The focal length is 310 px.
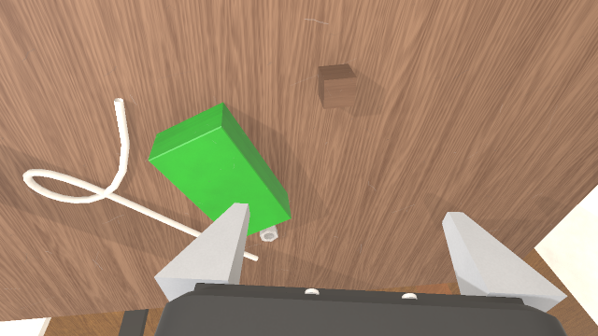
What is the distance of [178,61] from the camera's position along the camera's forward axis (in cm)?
23.1

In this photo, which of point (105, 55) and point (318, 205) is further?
point (318, 205)

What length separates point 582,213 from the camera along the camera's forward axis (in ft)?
1.802

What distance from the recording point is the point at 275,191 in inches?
11.65

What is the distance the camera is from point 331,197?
355mm

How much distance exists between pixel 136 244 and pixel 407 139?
0.320m

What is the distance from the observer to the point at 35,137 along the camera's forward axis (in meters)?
0.255

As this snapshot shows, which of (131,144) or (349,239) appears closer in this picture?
(131,144)

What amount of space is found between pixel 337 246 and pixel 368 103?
0.716 ft

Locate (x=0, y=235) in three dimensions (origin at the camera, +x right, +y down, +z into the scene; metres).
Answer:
(-0.305, 0.069, 0.321)

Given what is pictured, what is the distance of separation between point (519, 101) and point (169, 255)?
41.5 centimetres

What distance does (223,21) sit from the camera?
8.58 inches

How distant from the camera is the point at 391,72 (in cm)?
26.2

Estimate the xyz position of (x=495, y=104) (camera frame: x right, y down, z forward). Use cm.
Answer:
(18.8, -6.1, 30.0)

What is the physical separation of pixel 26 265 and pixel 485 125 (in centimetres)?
52.2

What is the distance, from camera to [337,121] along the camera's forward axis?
28.7 cm

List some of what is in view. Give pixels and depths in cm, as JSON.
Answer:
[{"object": "block", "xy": [336, 86], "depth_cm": 23.6}, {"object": "nut", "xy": [269, 233], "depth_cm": 37.9}, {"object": "box", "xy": [220, 168], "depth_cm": 25.7}]

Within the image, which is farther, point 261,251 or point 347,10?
point 261,251
